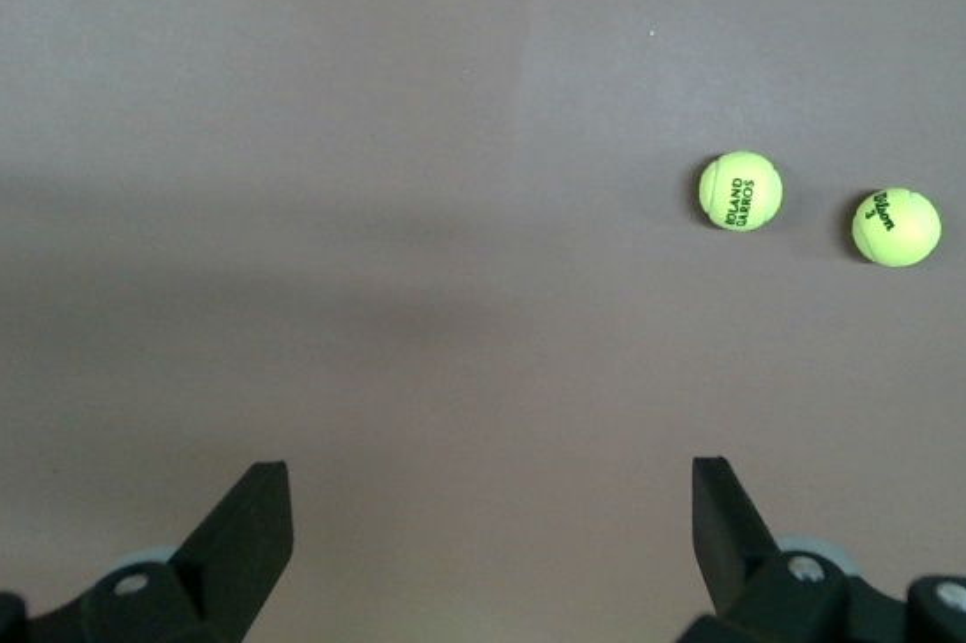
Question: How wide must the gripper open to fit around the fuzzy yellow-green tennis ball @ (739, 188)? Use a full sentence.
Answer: Side to side, the width of the fuzzy yellow-green tennis ball @ (739, 188) is about 2.6 inches.

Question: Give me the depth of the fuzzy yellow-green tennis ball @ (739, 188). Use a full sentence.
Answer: Relative to the camera, the fuzzy yellow-green tennis ball @ (739, 188) sits at a depth of 22.3 inches.

